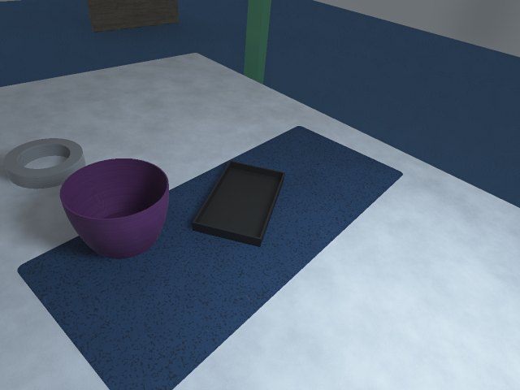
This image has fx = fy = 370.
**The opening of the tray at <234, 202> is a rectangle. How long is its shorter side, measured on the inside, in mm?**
About 94 millimeters

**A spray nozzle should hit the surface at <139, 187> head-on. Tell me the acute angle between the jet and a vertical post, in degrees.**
About 78°

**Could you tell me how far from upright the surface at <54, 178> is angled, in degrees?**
About 0°

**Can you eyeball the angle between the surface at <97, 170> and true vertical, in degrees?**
About 3°

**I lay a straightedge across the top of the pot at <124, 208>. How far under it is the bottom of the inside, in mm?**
About 79 millimeters

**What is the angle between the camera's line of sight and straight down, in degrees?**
About 52°

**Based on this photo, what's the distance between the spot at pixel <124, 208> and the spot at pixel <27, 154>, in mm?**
About 219 millimeters

